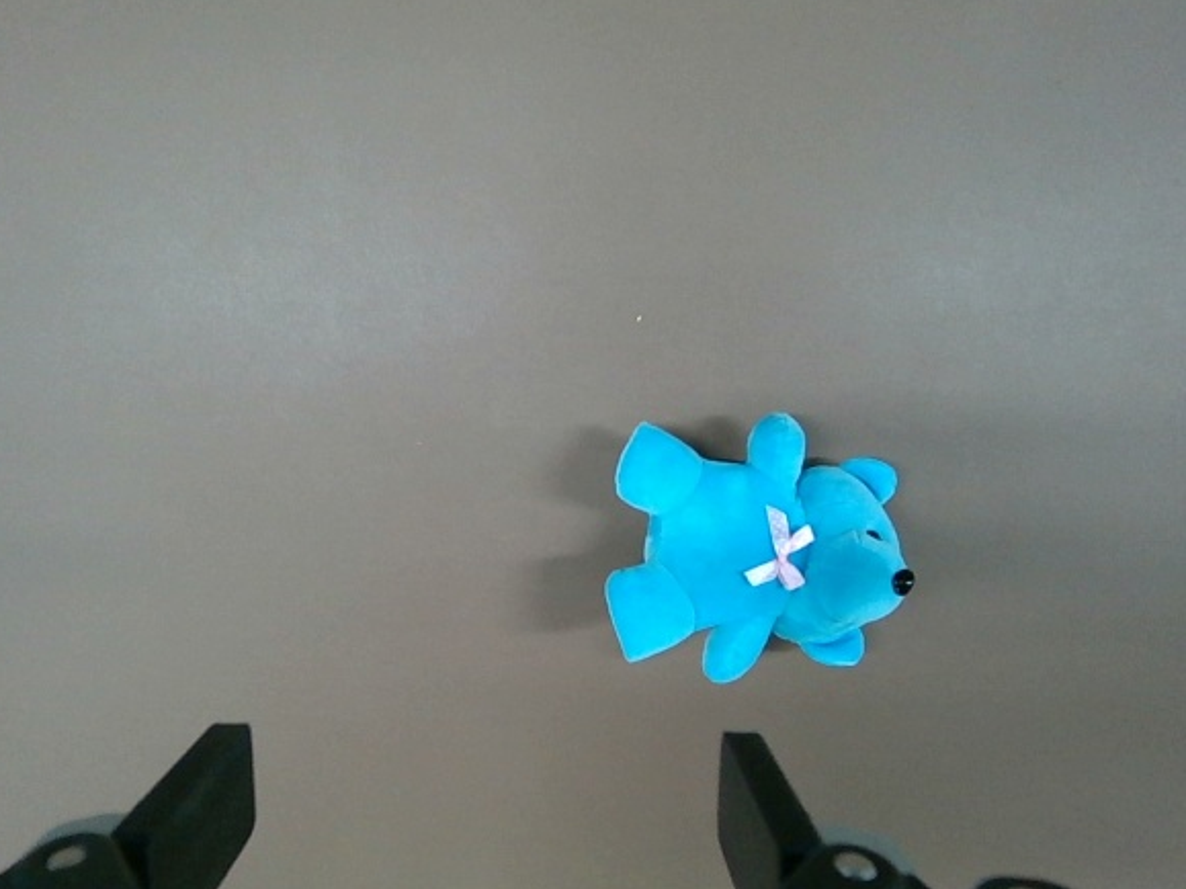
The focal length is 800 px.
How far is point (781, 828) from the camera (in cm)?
11.2
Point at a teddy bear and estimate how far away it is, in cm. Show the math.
Location: (756, 547)
Endpoints: (643, 556), (898, 536)
Apparent size = √((898 − 643)² + (556 − 536)²) = 256 px
Actual size ≈ 16.0 cm
Depth = focal length × actual size / apparent size = 800 × 16.0 / 256 = 50.0 cm
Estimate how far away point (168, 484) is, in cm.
55.5
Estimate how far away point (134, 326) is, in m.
0.54
